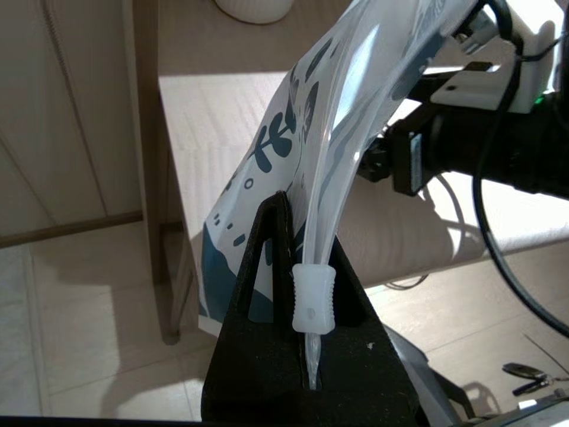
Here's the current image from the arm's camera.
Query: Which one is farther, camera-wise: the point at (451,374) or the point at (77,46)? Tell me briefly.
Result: I'd go with the point at (451,374).
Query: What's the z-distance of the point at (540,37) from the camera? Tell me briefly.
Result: About 213mm from the camera.
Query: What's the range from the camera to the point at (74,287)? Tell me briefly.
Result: That's 952mm.
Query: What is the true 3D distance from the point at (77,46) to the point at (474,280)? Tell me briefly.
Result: They're about 1252mm apart.
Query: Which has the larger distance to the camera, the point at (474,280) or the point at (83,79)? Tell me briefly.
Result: The point at (474,280) lies farther out.
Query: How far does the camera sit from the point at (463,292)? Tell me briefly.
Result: Maybe 1246mm.
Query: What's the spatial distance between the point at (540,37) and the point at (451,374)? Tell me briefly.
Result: roughly 1132mm
